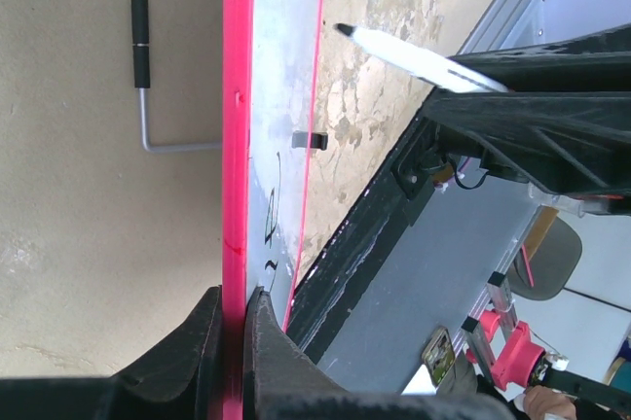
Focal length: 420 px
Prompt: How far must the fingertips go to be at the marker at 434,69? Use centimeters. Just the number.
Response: 10.7

